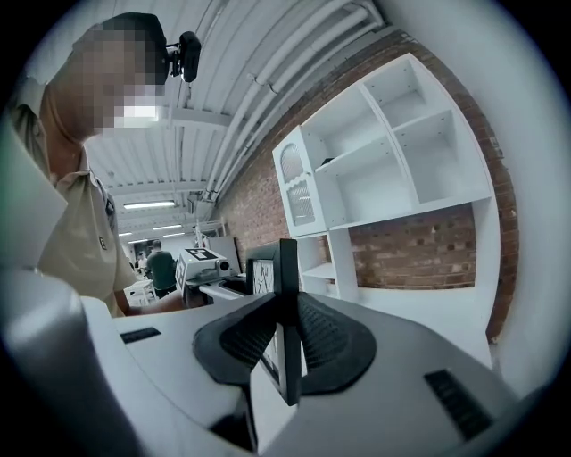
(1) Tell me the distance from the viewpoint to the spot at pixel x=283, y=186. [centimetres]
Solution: 90.7 cm.
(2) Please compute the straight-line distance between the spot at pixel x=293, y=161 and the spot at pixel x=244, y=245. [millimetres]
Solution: 2012 mm.
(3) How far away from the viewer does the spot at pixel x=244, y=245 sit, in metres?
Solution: 2.469 m.
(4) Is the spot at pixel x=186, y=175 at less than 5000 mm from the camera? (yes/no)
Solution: Yes.
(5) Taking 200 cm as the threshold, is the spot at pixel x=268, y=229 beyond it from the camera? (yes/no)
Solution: No.
